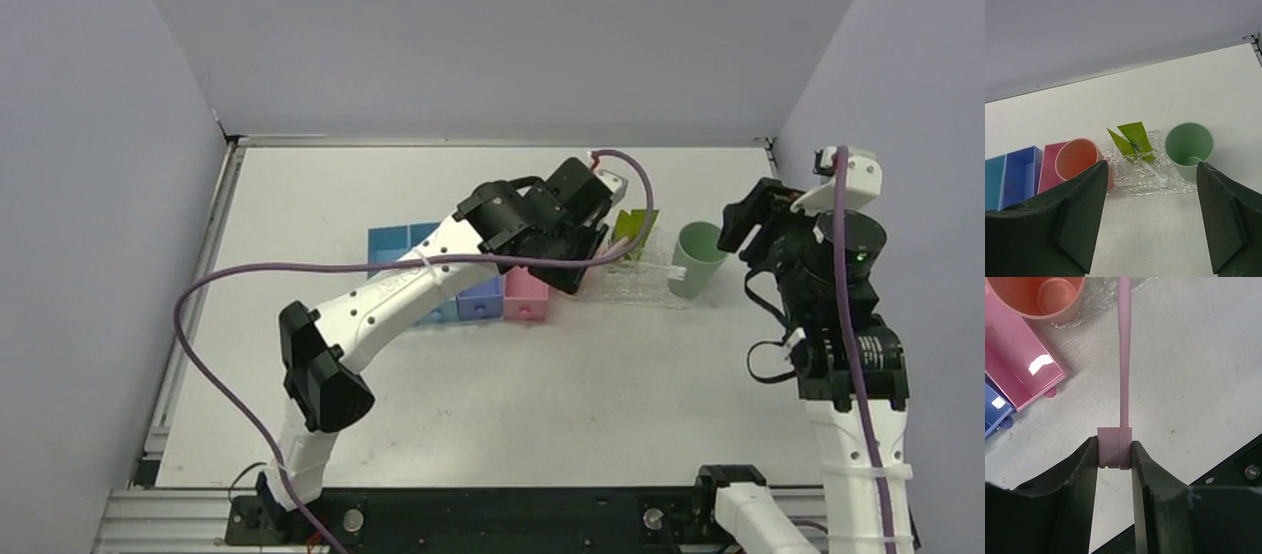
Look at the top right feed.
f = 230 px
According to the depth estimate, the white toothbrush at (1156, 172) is 51.5 cm from the camera.
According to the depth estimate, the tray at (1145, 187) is 50.7 cm from the camera.
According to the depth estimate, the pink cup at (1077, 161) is 47.8 cm from the camera.
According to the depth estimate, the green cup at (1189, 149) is 48.7 cm from the camera.
